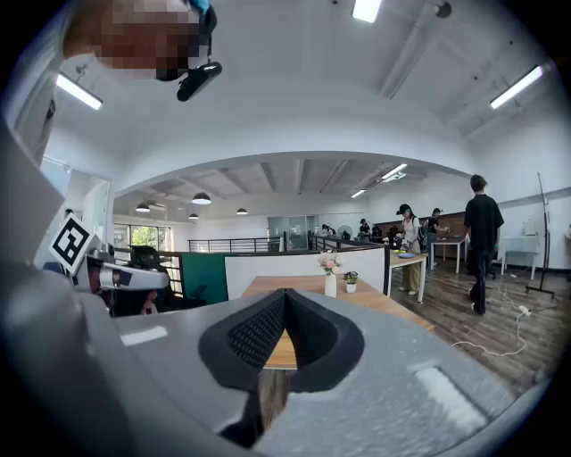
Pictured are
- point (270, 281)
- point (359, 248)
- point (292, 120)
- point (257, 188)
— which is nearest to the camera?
point (270, 281)

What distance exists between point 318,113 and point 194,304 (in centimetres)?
265.0

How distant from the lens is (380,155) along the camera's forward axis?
4.736ft

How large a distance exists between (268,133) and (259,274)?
1.641m

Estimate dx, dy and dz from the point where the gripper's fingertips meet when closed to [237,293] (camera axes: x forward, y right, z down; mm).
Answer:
(1232, -515, 702)

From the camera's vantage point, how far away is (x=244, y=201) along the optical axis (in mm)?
5426

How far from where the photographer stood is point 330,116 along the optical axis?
147.1 cm

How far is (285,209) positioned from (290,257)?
4148 mm

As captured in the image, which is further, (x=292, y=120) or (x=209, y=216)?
(x=209, y=216)

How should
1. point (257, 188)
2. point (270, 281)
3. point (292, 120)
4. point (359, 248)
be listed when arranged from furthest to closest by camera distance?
point (257, 188) → point (292, 120) → point (359, 248) → point (270, 281)

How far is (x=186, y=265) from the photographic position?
1402mm

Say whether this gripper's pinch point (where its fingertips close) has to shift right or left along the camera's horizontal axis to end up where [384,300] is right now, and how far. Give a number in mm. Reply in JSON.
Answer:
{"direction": "right", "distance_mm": 620}

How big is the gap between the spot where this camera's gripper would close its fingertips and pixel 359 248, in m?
1.456

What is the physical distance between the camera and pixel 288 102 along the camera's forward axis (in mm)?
1488

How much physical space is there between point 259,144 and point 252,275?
149.8 centimetres

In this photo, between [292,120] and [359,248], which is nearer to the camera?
[359,248]

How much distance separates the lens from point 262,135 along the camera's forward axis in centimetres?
147.1

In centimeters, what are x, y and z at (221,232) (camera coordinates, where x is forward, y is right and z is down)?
(542.6, -271.1, 35.8)

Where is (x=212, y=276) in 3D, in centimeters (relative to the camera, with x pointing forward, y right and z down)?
(136.3, -82.0, 58.9)

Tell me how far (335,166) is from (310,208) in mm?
1847

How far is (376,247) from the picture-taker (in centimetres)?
130.3

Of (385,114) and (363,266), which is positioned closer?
(363,266)

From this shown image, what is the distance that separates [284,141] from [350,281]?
1581 millimetres

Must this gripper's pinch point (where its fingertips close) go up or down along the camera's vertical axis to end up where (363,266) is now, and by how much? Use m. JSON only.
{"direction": "down", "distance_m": 0.399}

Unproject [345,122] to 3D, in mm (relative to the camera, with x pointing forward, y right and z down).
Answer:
(1459, 798, -1345)

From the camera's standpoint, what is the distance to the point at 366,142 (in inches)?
56.09

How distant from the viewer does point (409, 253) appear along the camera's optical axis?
5.310ft
